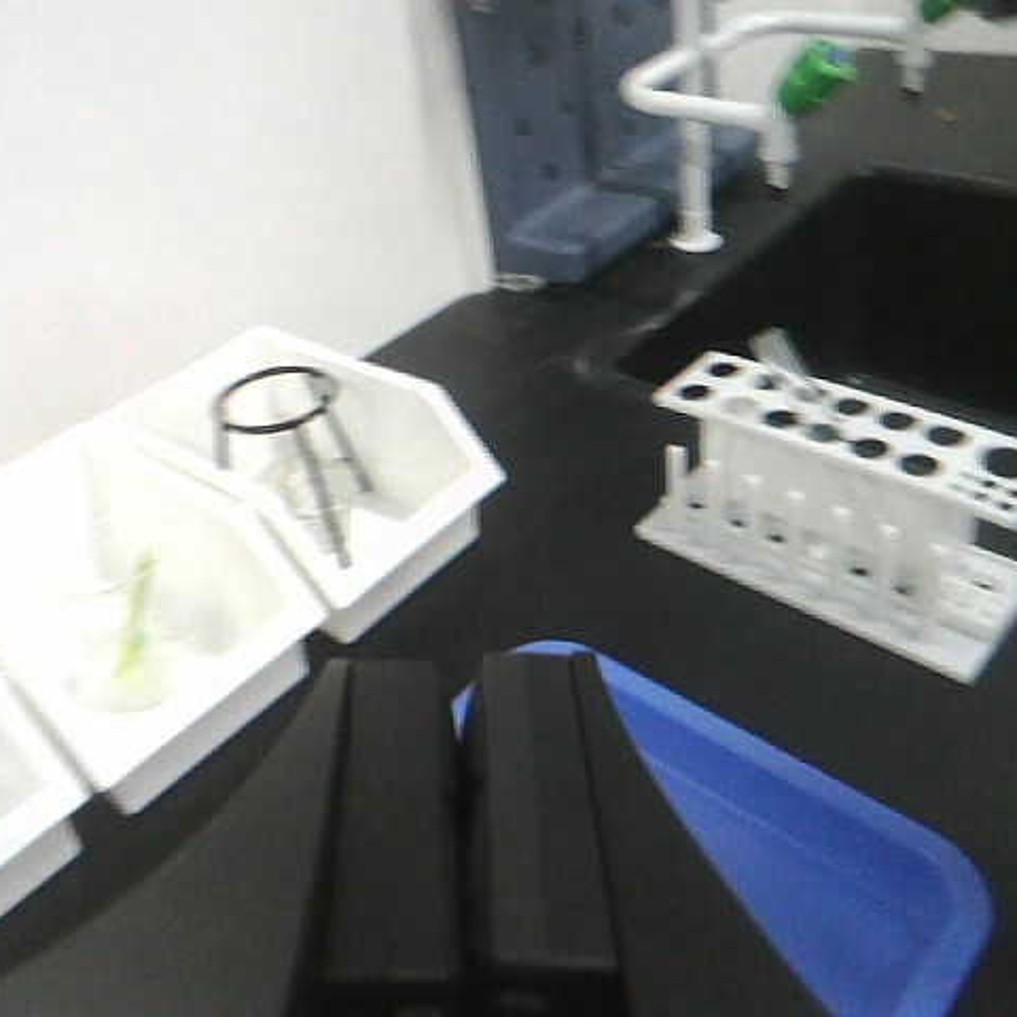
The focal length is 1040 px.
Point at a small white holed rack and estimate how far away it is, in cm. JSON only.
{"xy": [829, 496], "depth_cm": 61.8}
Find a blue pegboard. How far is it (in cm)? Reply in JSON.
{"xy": [579, 168], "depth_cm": 107.4}
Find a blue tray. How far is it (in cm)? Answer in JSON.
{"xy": [876, 910], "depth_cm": 47.5}
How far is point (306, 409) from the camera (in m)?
0.709
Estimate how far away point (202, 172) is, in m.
0.788
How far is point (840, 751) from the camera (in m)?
0.548
